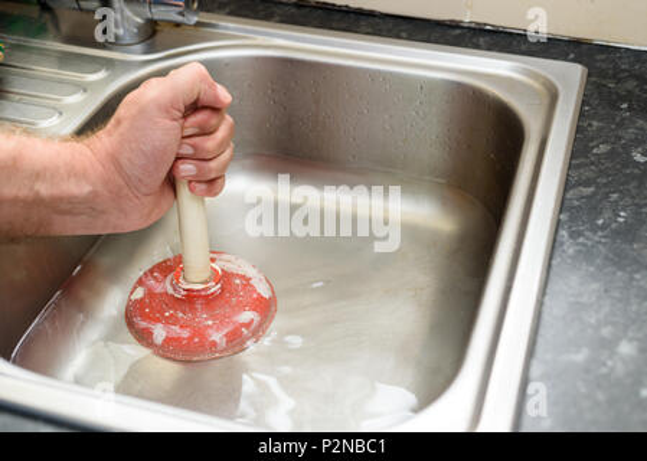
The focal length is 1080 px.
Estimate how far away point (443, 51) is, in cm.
100.4
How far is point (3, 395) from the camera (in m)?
0.700
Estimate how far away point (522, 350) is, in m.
0.732
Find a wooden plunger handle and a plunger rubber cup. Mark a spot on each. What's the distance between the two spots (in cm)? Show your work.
Wooden plunger handle: pixel (193, 235), depth ≈ 86.8 cm
Plunger rubber cup: pixel (201, 309), depth ≈ 90.3 cm
Gap across the image ≈ 6.2 cm
Depth gap = 90.3 - 86.8 = 3.5 cm
Distance = √(gap across the image² + depth gap²) = √(6.2² + 3.5²) = 7.1 cm
